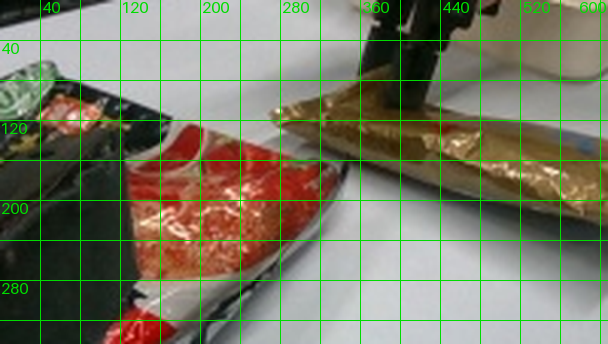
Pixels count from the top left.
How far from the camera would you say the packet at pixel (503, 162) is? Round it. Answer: 11 inches
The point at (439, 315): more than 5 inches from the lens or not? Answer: yep
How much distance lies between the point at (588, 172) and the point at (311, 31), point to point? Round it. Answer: 10 inches
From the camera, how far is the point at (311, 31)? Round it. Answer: 19 inches
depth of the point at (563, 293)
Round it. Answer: 10 inches
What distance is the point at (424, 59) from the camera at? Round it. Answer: 13 inches
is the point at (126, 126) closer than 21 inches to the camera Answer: yep
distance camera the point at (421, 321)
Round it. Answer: 10 inches
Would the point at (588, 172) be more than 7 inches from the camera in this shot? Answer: yep
